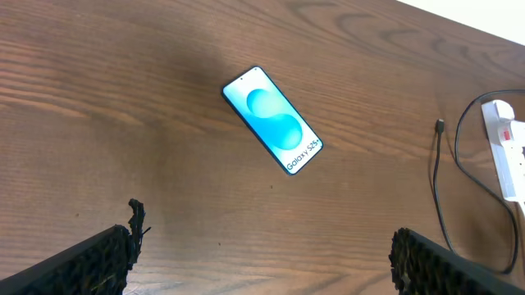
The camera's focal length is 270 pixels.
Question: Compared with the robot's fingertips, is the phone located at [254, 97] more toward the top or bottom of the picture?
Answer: The phone located at [254, 97] is nearer the top of the picture than the robot's fingertips.

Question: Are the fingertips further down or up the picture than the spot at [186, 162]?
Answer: In the picture, the fingertips appear further down.

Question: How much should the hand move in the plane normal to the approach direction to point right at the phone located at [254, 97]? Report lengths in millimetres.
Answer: Move the gripper 14 mm to the left and 30 mm down.

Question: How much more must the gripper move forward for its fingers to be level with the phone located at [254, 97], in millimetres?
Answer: Roughly 303 mm.

